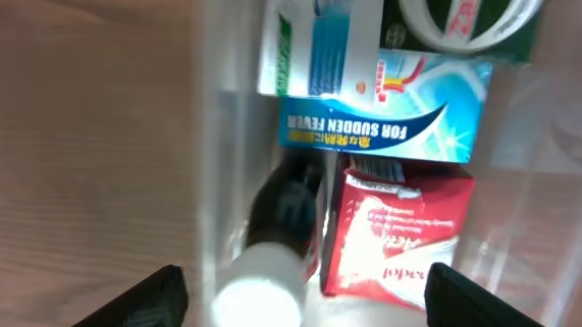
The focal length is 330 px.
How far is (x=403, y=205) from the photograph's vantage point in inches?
6.60

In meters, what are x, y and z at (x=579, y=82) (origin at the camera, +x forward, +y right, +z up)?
(0.180, 0.162, 0.046)

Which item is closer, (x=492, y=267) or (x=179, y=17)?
(x=179, y=17)

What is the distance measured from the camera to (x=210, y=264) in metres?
0.240

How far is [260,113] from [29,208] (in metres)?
0.188

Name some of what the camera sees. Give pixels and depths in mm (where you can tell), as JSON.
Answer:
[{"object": "blue carton", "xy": [386, 118], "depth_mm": 154}, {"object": "white cap", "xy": [273, 251]}, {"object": "red packet", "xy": [402, 239], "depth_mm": 174}, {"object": "tape roll", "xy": [469, 10], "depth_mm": 125}]

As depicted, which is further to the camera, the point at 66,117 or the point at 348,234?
the point at 66,117

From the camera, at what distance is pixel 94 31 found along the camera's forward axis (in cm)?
20.1

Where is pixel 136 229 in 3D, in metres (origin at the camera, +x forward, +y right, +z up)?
(0.239, -0.111, -0.048)

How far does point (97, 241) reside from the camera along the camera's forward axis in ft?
0.803

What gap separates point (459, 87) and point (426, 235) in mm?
76

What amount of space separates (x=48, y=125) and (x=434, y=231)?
25.0 cm

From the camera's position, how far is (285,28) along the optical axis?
13.2 cm

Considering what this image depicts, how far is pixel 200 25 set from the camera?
0.194 meters

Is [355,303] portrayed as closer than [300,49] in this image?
No

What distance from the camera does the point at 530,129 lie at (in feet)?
0.625

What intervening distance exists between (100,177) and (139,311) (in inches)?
7.38

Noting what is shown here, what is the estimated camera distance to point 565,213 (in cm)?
20.2
